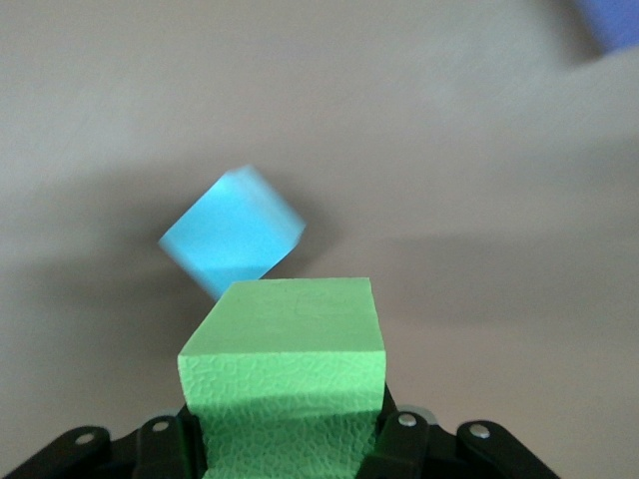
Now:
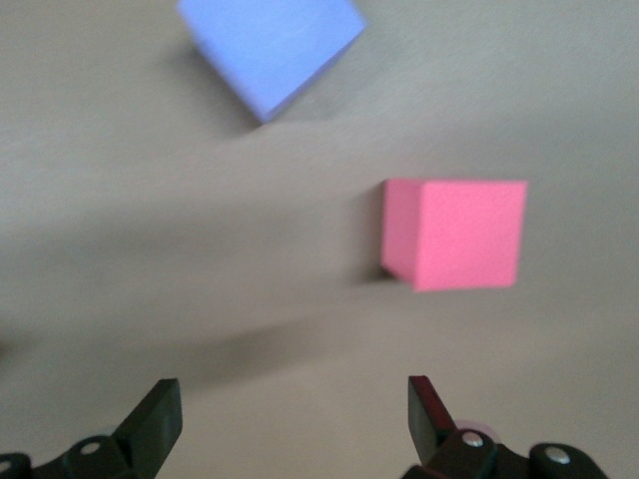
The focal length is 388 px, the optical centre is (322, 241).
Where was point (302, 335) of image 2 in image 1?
[598, 257]
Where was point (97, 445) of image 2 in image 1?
on the gripper
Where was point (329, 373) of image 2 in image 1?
[615, 299]
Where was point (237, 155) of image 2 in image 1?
[584, 74]
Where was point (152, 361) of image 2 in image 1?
[458, 261]
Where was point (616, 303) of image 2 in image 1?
out of view
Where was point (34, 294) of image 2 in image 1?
[378, 187]
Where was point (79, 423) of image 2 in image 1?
[384, 307]
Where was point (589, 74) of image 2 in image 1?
out of view
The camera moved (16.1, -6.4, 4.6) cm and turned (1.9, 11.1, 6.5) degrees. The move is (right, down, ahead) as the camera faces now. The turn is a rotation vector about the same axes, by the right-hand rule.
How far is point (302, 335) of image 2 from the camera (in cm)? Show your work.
Match in image 1: (598, 257)
Lens distortion: small
Corrected for the turn = (598, 257) rotated by (-1.9, -11.1, -6.5) degrees = (498, 243)
Parallax in x = 498 - 302 = 196 px
Pixels from centre = 498 - 322 = 176 px
Depth = (focal length · move right - pixels from centre · move ahead) / parallax = (388 · 16.1 - 176 · 4.6) / 196 = (6246.8 - 809.6) / 196 = 5437.2 / 196 = 27.7 cm
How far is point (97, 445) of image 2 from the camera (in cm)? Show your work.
Match in image 1: it moves with the camera, so can't triangulate
Depth by eye ≈ 10.2 cm
